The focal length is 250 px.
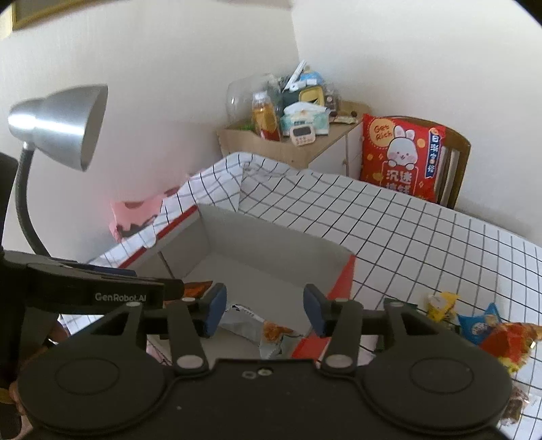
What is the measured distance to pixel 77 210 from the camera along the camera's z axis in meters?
0.527

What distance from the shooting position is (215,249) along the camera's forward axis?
0.462 m

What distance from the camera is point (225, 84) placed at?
759mm

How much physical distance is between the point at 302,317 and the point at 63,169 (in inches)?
25.05

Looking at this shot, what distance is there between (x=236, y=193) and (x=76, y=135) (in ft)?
1.286

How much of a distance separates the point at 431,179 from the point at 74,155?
43.57 inches

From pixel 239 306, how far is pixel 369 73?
1.062 meters

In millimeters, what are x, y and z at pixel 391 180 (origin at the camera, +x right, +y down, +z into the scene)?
(505, -205, 919)

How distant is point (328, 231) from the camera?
46.8 centimetres

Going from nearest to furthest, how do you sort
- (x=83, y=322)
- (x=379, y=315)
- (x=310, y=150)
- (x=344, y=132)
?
1. (x=379, y=315)
2. (x=83, y=322)
3. (x=310, y=150)
4. (x=344, y=132)

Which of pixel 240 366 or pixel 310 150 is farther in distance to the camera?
pixel 310 150

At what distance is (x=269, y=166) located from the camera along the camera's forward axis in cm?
68.9

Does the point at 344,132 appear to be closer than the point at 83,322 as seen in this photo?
No

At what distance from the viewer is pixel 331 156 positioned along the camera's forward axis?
0.768 meters

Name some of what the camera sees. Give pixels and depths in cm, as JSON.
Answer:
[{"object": "checked tablecloth", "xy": [407, 230], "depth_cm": 42.9}, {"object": "checked tabletop", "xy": [423, 244], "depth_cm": 39.3}, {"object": "open box", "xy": [271, 237], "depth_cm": 35.5}]

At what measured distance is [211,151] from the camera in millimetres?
815

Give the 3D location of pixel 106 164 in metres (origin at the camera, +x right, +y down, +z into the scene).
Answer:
(-0.427, -0.177, 0.558)

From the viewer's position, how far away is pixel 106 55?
43.0 centimetres
